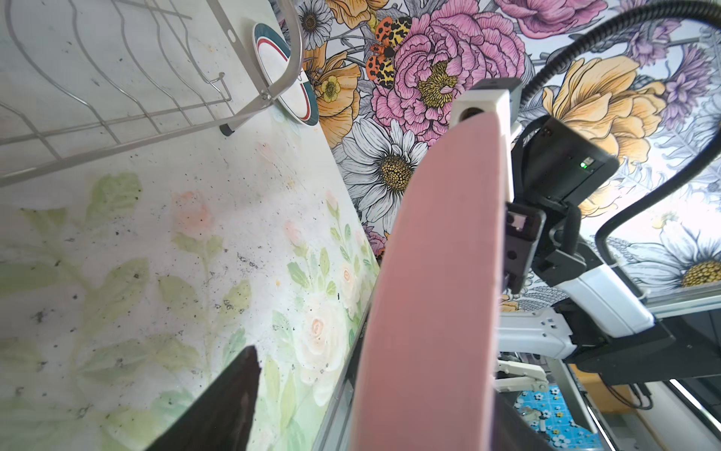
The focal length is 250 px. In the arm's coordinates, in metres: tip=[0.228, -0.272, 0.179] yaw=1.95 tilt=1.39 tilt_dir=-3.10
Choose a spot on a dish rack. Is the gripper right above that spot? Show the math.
Dish rack: pixel (109, 85)
Going straight down, the gripper lands at: (104, 399)
Gap right in the picture: about -0.111 m
Gap up in the picture: about 0.204 m
Picture right, in the arm's axes = (cos(yaw), sin(yaw)) = (cos(1.95), sin(1.95)) = (-0.370, 0.929)
Picture up, in the arm's axes = (-sin(yaw), cos(yaw)) = (-0.929, -0.370)
Move = gap right * picture right + gap up * picture up = -0.111 * (-0.370, 0.929) + 0.204 * (-0.929, -0.370) = (-0.148, -0.179) m
Target = tip + move = (0.228, -0.272) + (-0.148, -0.179) = (0.080, -0.451) m
Distance to move = sqrt((-0.148)^2 + (-0.179)^2) = 0.232 m
Lined up (within 0.02 m)? 0.232 >= 0.02, so no
